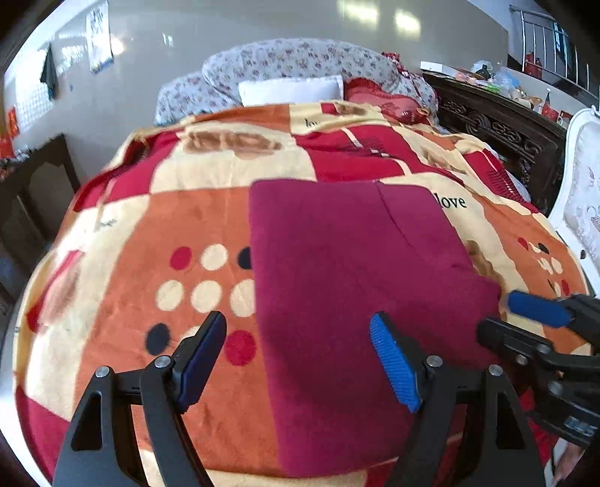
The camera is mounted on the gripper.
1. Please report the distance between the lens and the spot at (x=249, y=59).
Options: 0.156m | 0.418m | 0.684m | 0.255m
0.684m
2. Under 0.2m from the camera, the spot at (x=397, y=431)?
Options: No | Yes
Yes
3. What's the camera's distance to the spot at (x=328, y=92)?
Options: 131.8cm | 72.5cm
72.5cm
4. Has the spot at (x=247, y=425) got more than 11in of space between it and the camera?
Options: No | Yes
No
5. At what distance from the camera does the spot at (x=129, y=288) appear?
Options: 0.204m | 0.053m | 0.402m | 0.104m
0.204m
